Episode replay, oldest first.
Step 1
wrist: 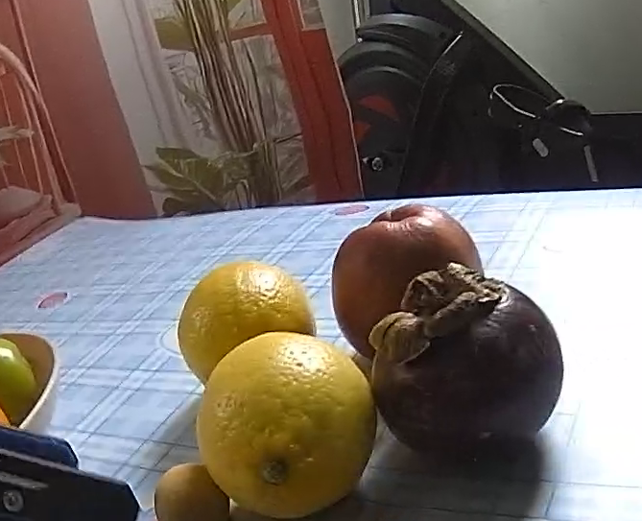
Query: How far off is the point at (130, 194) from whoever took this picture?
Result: 40.1 in
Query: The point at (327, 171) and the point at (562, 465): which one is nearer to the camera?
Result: the point at (562, 465)
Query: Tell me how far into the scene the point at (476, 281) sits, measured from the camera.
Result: 8.3 in
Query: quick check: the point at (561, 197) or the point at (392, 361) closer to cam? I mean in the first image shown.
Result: the point at (392, 361)
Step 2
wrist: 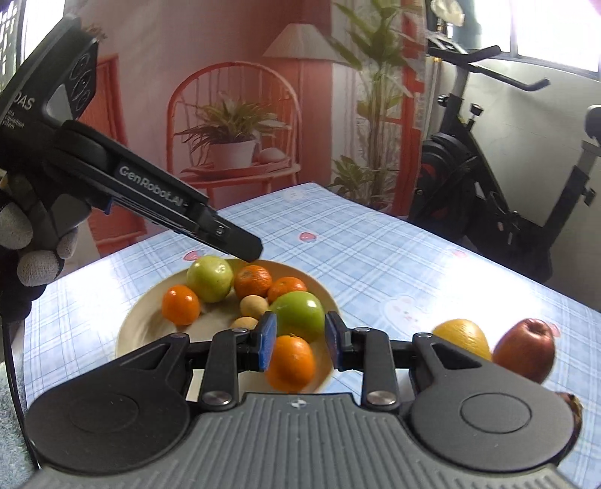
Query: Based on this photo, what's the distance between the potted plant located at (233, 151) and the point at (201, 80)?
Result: 8.9 in
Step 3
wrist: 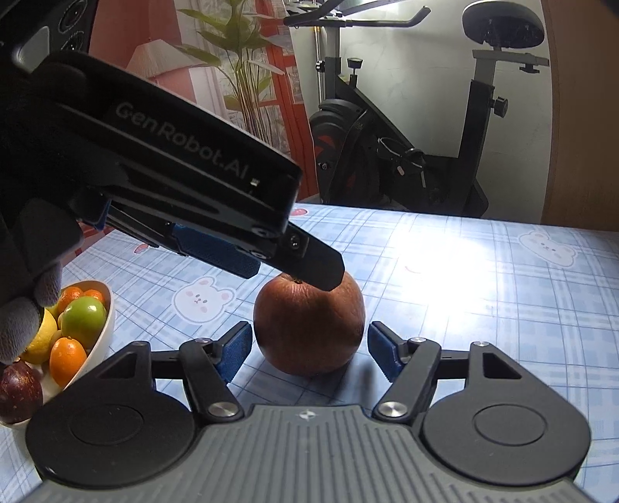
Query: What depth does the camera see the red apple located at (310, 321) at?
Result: 4.4 in
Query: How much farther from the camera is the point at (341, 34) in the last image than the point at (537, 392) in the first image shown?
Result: 31.8 in
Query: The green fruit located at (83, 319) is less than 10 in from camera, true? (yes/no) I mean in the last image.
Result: yes
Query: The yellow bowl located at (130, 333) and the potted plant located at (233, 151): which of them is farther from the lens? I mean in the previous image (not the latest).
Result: the potted plant
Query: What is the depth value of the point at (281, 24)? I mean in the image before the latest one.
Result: 24.3 in
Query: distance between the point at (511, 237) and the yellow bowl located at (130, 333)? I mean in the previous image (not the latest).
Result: 34.6 in
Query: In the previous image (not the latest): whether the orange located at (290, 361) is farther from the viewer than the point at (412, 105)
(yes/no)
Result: no
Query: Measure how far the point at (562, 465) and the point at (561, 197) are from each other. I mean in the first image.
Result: 9.9 in
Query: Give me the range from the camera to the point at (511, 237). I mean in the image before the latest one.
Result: 25.1 in
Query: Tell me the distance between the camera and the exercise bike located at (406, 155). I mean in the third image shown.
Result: 24.6 in
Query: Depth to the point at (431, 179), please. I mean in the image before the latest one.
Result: 40.8 in
